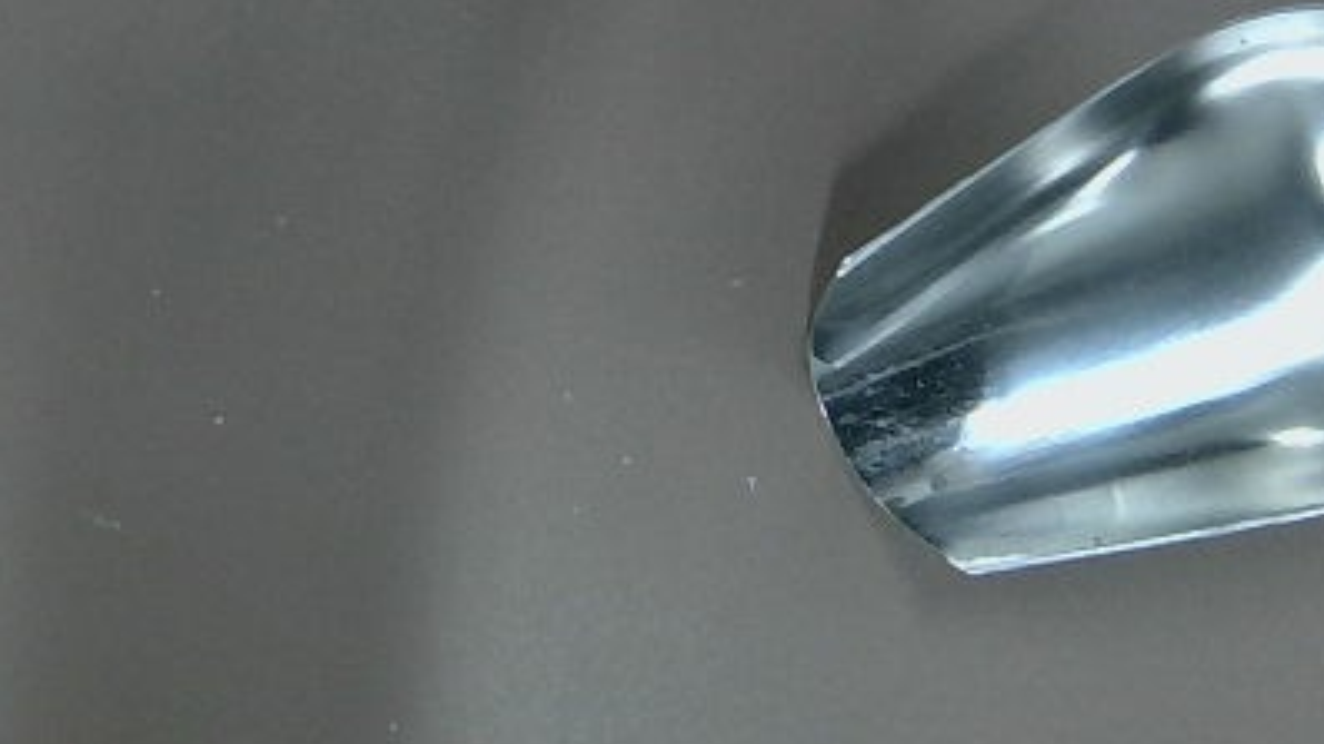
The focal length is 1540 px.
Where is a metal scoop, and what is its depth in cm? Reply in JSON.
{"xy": [1202, 295], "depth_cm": 30.9}
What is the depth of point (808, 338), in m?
0.330
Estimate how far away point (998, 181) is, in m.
0.310
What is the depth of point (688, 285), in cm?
33.2
